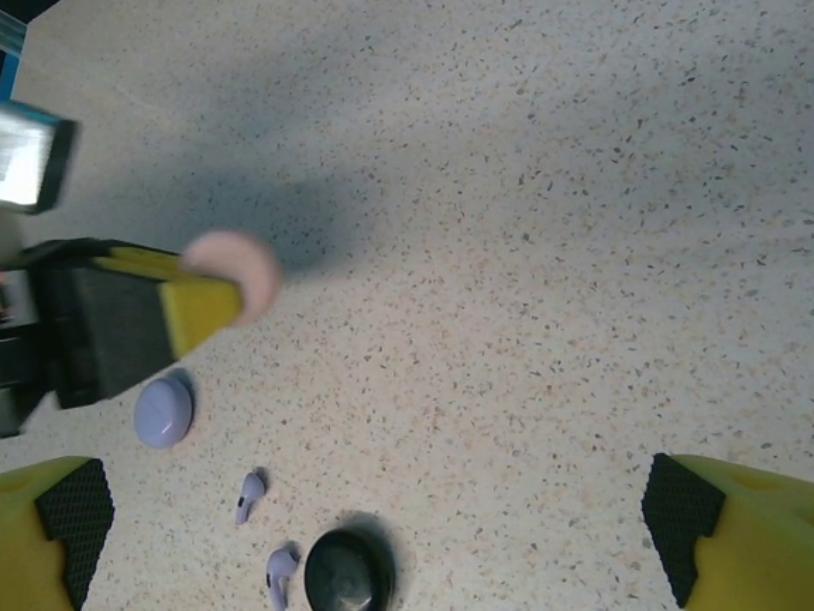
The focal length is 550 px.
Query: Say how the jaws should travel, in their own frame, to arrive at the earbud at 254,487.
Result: 7 centimetres left, then 19 centimetres down, then 17 centimetres forward.
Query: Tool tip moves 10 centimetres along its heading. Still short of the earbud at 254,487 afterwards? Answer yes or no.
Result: Yes.
